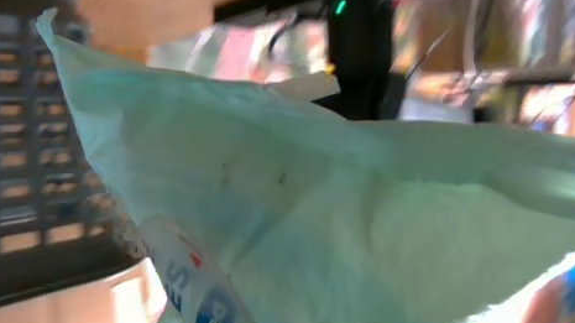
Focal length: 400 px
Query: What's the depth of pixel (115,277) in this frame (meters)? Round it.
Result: Around 0.37 m
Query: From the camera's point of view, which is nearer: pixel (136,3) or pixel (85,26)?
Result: Pixel (85,26)
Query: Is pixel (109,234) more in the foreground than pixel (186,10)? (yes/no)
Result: Yes
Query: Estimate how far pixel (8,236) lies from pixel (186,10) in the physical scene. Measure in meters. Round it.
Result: Around 0.31 m
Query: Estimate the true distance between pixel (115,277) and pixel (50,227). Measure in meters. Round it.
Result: Around 0.08 m
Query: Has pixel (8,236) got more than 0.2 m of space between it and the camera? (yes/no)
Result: Yes
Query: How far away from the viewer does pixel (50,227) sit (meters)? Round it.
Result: Around 0.33 m
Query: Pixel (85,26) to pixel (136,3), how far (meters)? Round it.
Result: Around 0.08 m
